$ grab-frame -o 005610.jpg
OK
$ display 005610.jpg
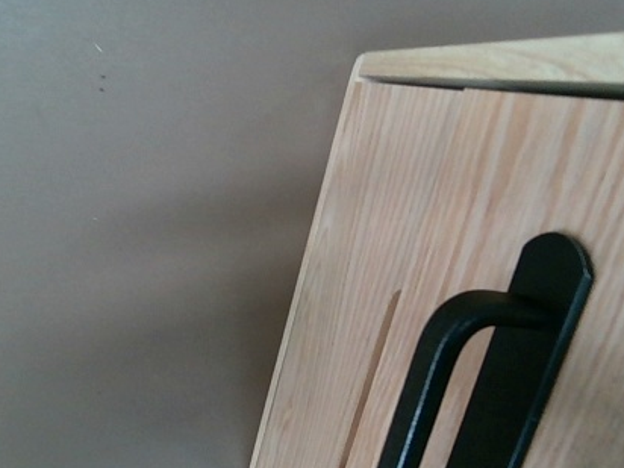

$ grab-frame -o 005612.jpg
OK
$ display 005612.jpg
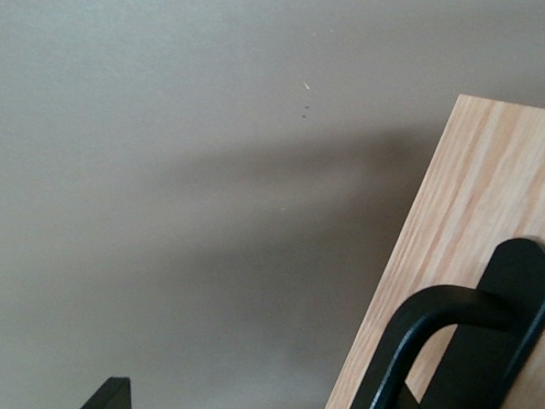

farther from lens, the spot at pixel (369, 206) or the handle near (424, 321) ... the spot at pixel (369, 206)
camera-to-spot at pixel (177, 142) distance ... 34.3 cm
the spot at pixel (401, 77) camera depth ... 34.4 cm
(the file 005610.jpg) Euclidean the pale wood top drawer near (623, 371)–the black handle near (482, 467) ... 5.2 cm
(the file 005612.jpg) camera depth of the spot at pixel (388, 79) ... 34.4 cm
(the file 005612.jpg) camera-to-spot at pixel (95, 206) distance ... 35.3 cm
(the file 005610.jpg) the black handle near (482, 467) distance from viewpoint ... 17.3 cm
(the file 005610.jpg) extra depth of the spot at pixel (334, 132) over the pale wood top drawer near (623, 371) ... 25.6 cm
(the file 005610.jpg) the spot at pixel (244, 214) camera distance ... 39.8 cm
